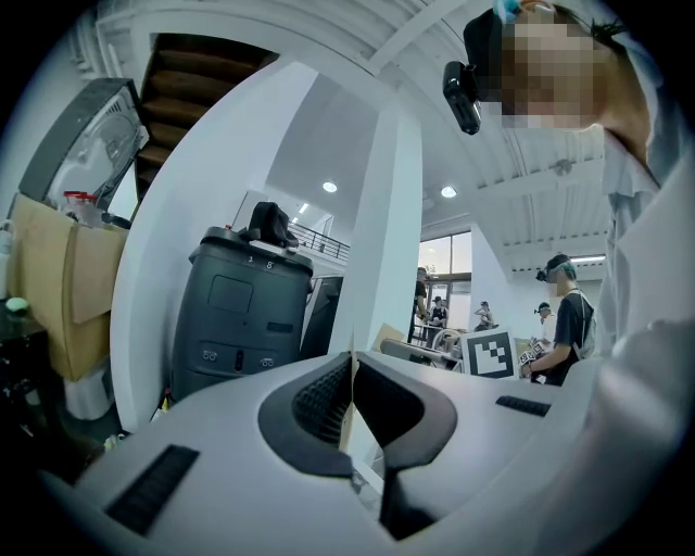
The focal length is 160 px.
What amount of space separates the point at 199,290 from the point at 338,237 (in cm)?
662.1

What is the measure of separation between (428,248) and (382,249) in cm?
683.6

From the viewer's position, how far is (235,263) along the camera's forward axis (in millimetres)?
562

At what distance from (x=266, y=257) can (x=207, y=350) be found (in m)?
0.434

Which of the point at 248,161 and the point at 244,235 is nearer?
the point at 244,235

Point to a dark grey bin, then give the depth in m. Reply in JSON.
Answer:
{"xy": [243, 314], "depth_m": 0.564}

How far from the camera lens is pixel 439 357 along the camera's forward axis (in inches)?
7.15

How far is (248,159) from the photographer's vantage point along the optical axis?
3.657 feet

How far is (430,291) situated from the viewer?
600.0 centimetres

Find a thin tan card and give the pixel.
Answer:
(346, 427)

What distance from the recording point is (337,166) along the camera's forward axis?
4548 millimetres

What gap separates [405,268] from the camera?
0.611 metres

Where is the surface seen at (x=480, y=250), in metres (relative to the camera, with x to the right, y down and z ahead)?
(4.464, -0.812, 4.644)

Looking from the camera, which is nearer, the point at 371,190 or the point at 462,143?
the point at 371,190

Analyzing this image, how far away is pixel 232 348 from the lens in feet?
1.723

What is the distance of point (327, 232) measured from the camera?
6.715 metres

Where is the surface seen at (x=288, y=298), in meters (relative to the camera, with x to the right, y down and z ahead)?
(-0.263, 0.104, 0.686)

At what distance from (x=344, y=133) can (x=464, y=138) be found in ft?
11.525

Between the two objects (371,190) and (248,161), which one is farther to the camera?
(248,161)
